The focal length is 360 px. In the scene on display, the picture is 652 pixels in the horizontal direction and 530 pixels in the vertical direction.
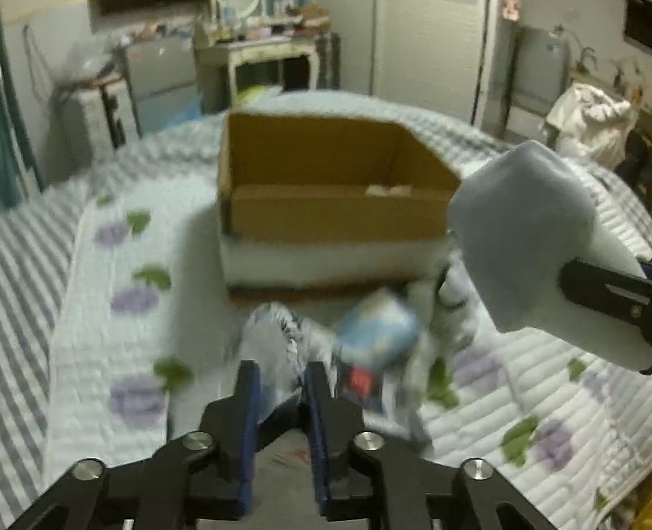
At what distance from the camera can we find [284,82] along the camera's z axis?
2.477 meters

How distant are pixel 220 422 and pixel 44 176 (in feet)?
7.126

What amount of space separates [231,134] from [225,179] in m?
0.158

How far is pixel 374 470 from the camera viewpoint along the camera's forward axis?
0.225ft

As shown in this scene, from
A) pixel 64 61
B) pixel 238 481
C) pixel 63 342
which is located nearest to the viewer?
pixel 238 481

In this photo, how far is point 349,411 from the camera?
0.090 m

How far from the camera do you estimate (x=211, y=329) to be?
28.8cm

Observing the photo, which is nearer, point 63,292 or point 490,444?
point 490,444

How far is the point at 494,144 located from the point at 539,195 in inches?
23.76

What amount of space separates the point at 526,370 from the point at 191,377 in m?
0.281

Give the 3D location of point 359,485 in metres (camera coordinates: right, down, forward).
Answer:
(0.009, 0.047, 0.067)

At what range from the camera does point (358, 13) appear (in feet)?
7.357

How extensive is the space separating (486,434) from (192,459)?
9.70 inches

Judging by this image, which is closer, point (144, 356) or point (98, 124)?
point (144, 356)

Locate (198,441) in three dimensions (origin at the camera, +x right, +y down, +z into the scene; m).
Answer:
(-0.028, 0.040, 0.071)

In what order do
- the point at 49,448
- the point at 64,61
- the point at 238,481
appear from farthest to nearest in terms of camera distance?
the point at 64,61
the point at 49,448
the point at 238,481

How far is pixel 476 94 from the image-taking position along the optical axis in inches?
81.45

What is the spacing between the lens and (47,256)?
12.27 inches

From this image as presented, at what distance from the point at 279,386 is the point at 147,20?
229.9 cm

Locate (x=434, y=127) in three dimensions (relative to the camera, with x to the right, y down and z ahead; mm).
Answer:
(223, -274, 662)

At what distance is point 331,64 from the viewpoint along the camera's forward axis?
93.98 inches

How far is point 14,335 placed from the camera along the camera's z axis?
24.0 cm

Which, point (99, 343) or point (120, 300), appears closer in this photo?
point (99, 343)
